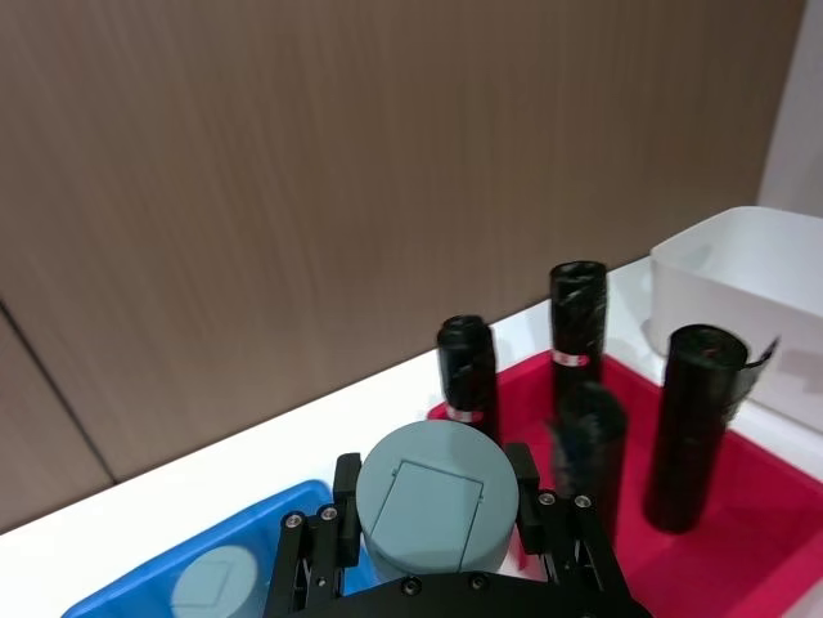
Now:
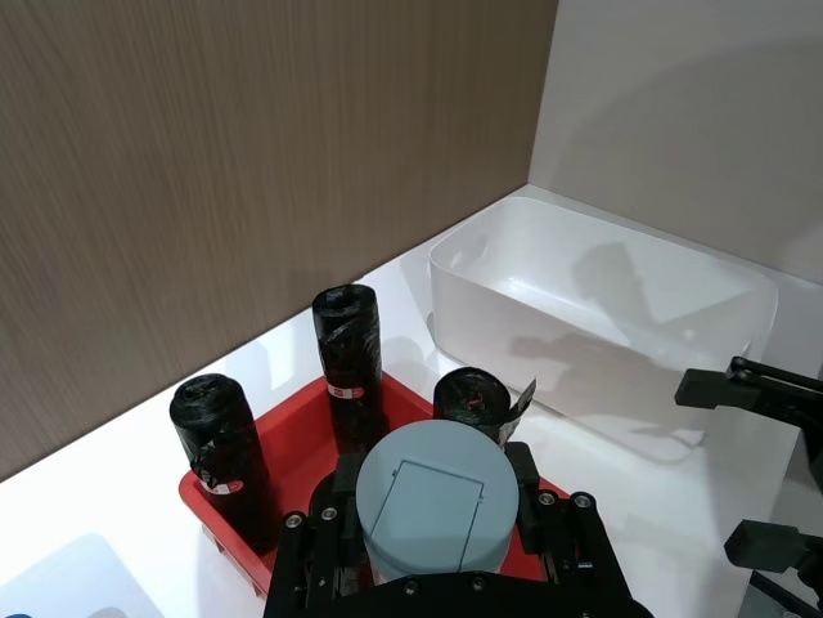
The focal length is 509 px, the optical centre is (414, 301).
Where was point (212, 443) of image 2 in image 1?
[469, 366]
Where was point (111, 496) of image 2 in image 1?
[363, 433]
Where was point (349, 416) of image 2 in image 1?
[573, 383]
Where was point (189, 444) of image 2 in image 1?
[448, 367]
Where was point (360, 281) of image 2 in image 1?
hidden
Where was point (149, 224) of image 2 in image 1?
[411, 217]
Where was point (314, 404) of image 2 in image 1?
[540, 373]
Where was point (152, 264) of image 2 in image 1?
[408, 251]
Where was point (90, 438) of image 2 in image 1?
[347, 390]
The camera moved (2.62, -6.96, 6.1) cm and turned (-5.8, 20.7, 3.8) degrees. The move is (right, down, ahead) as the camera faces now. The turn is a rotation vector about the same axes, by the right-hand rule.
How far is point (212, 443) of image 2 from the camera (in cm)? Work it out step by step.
Same point in image 1: (469, 366)
Lens distortion: small
Without the rotation = (469, 366) rotated by (5.8, -20.7, -3.8) degrees = (285, 317)
Shift in y = 317 - 443 = -126 px
Pixels from centre = 317 - 301 = 16 px
Depth = (focal length · move down - pixels from centre · move ahead) / shift = (509 · (-6.96) - 16 · 6.1) / (-126) = (-3542.64 - 97.6) / (-126) = -3640.24 / (-126) = 28.9 cm
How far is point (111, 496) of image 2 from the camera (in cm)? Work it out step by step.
Same point in image 1: (363, 433)
Lens distortion: small
Without the rotation = (363, 433) rotated by (5.8, -20.7, -3.8) degrees = (173, 399)
Shift in y = 399 - 496 = -97 px
Pixels from centre = 399 - 301 = 98 px
Depth = (focal length · move down - pixels from centre · move ahead) / shift = (509 · (-6.96) - 98 · 6.1) / (-97) = (-3542.64 - 597.8) / (-97) = -4140.44 / (-97) = 42.7 cm
